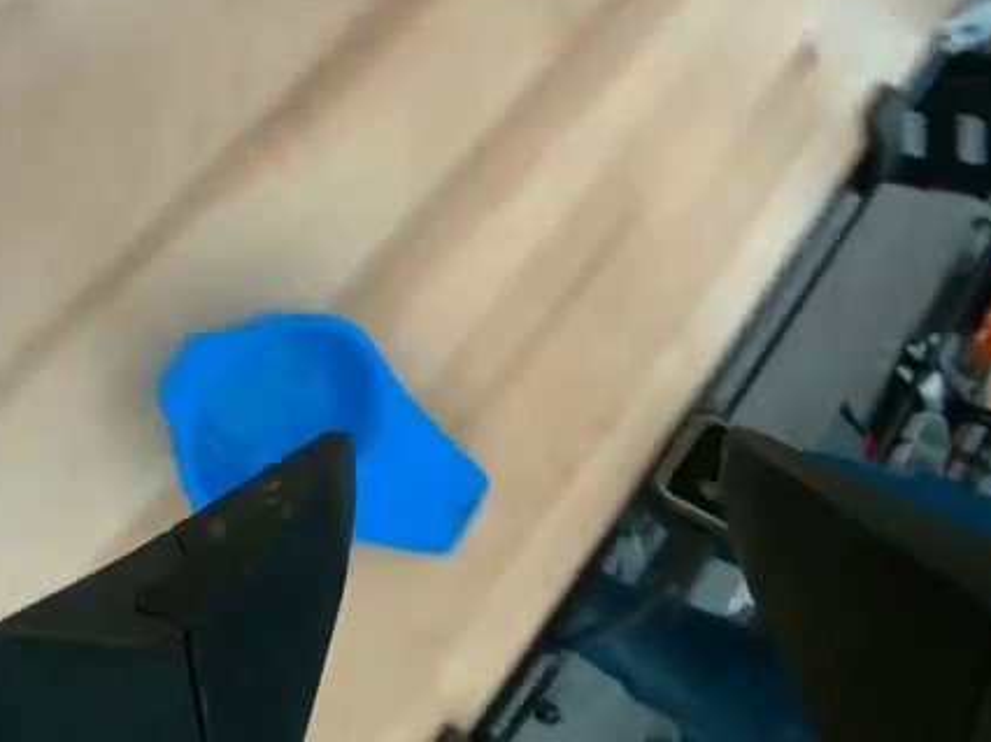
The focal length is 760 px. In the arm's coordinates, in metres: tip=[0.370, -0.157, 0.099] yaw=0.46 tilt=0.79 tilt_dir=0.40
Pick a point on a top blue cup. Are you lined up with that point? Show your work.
Top blue cup: at (284, 380)
Spot straight below the gripper: (216, 300)
Error right in the picture ≈ 0.007 m
Error up in the picture ≈ -0.018 m
Picture right, in the arm's axes = (cos(yaw), sin(yaw)) = (cos(0.46), sin(0.46)) = (0.896, 0.444)
Picture up, in the arm's axes = (-sin(yaw), cos(yaw)) = (-0.444, 0.896)
Move = error right * picture right + error up * picture up = 0.007 * (0.896, 0.444) + (-0.018) * (-0.444, 0.896) = (0.014, -0.013) m
Goal = tip + move = (0.370, -0.157) + (0.014, -0.013) = (0.384, -0.170) m
Length of the move = sqrt(0.014^2 + (-0.013)^2) = 0.019 m
Lined up (within 0.02 m)? 0.019 < 0.02, so yes
